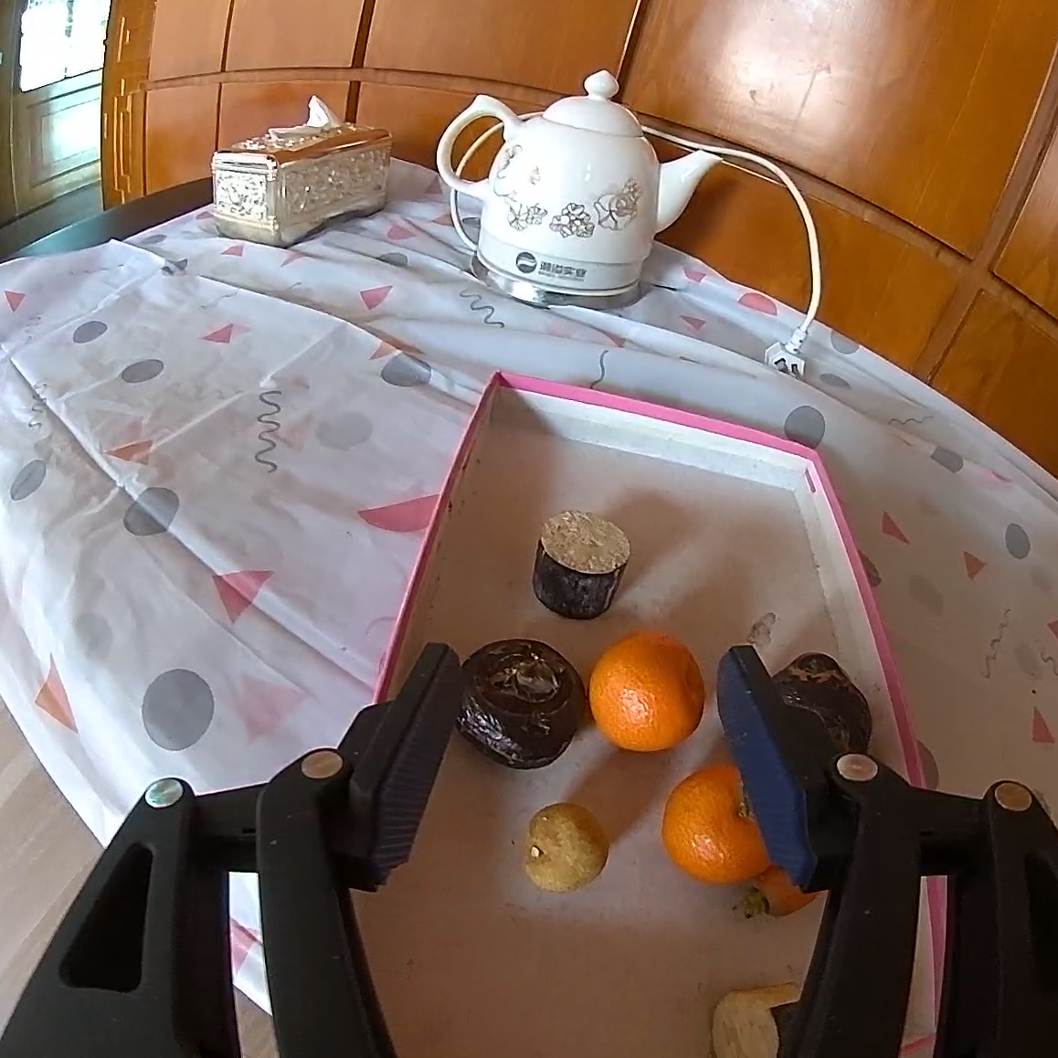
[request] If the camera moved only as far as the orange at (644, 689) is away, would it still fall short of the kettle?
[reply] yes
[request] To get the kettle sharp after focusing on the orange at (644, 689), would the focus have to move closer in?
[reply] no
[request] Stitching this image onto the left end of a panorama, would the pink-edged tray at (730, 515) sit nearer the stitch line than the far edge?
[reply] yes
